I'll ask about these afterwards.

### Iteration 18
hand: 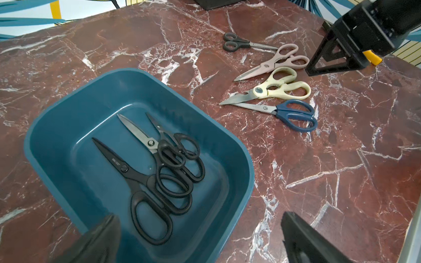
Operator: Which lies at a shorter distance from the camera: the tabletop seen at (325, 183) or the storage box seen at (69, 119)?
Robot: The storage box
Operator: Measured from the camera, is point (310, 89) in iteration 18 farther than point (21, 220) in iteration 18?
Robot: Yep
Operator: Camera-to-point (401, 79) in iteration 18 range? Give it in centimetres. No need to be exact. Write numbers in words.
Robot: Forty-two centimetres

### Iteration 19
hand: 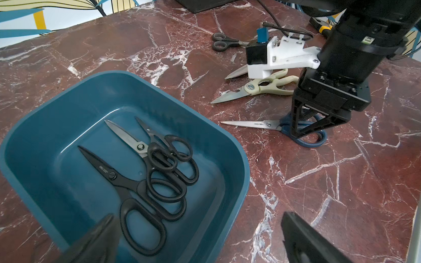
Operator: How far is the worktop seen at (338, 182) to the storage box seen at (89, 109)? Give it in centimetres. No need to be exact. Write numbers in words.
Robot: Thirty-seven centimetres
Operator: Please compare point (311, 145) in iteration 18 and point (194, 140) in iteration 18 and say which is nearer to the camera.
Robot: Point (194, 140) in iteration 18
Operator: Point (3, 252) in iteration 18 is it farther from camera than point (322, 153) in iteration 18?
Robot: Nope

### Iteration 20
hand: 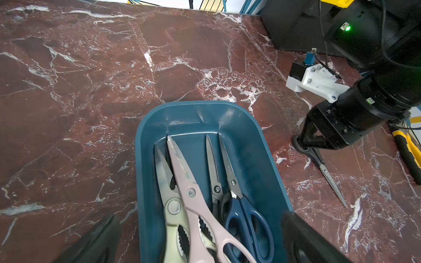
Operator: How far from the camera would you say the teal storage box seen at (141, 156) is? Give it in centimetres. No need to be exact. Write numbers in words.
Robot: Eighteen centimetres
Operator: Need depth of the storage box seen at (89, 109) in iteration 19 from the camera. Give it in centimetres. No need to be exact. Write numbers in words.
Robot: Twenty-four centimetres
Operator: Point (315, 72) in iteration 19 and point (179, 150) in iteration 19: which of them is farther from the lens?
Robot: Point (179, 150) in iteration 19
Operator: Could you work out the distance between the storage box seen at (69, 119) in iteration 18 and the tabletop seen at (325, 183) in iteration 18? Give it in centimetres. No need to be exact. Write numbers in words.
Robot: Thirty-eight centimetres
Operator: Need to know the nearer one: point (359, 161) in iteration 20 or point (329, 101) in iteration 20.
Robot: Point (329, 101) in iteration 20
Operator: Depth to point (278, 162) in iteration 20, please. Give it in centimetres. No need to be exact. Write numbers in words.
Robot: Thirty-one centimetres
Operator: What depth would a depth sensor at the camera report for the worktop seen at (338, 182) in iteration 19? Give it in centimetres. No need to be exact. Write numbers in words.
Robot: Twenty-six centimetres
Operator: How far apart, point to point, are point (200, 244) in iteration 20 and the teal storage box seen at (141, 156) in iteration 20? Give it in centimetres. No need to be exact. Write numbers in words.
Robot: Eleven centimetres
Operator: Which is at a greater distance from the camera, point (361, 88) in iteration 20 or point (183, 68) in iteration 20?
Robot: Point (183, 68) in iteration 20
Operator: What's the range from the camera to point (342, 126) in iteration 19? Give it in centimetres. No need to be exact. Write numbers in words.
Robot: Thirty-one centimetres
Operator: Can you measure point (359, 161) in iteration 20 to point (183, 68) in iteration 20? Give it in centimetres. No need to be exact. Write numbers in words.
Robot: Forty-one centimetres
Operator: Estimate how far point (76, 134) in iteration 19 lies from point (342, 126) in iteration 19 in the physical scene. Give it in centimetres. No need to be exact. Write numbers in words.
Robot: Forty-three centimetres
